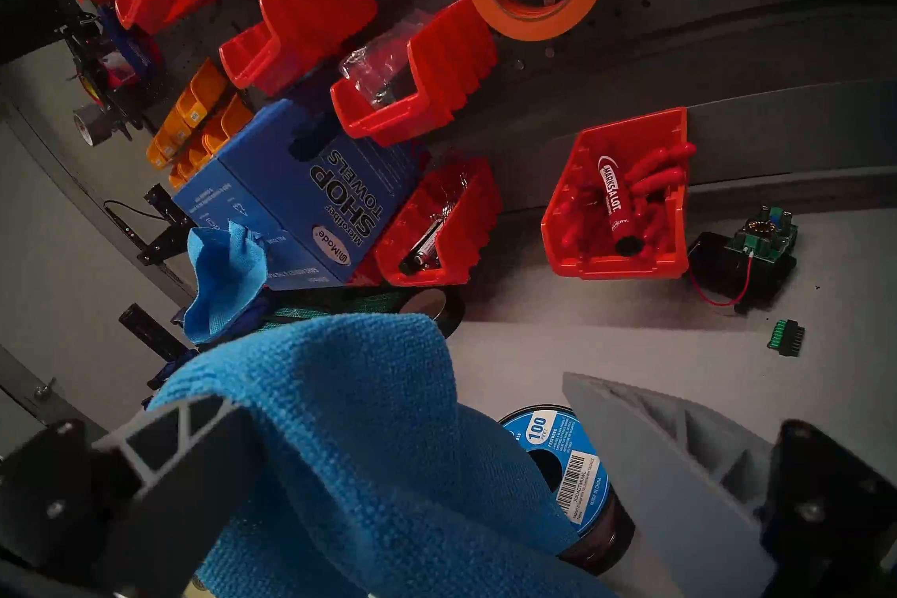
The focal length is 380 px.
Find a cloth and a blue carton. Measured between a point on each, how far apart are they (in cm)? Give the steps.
Cloth: pixel (229, 258), depth ≈ 38.8 cm
Blue carton: pixel (334, 187), depth ≈ 41.2 cm
Difference across the image ≈ 13.1 cm
Depth difference = 41.2 - 38.8 = 2.4 cm
Total distance = √(difference across the image² + depth difference²) = √(13.1² + 2.4²) = 13.3 cm
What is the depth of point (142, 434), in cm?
6.5
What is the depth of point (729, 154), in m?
0.318
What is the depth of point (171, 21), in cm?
40.6
